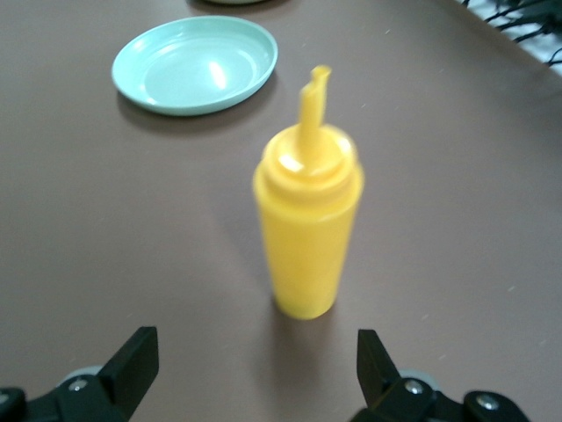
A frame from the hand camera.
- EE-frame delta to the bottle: right by 2.0 cm; up by 7.6 cm; back by 2.7 cm
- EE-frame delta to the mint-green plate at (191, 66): left by 10.3 cm; up by 21.4 cm; forward by 29.5 cm
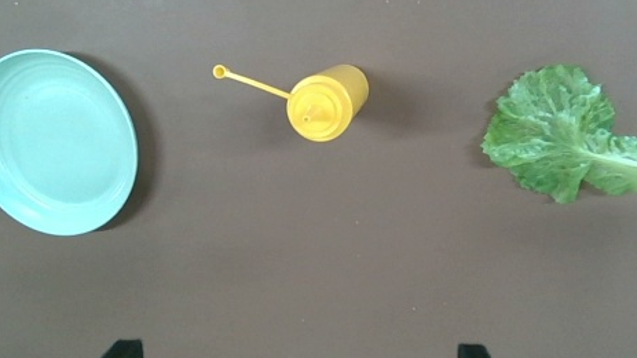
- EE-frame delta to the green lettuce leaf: right by 20.2 cm; up by 4.7 cm; forward by 32.1 cm
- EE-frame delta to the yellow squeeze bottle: right by 0.3 cm; up by 7.9 cm; forward by 21.5 cm
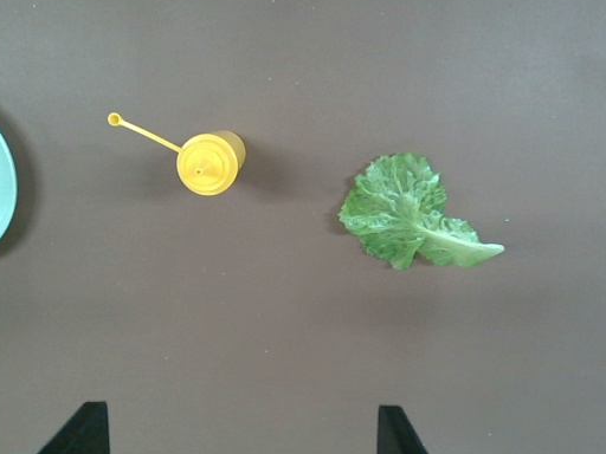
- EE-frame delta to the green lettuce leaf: right by 13.9 cm; up by 6.8 cm; forward by 33.4 cm
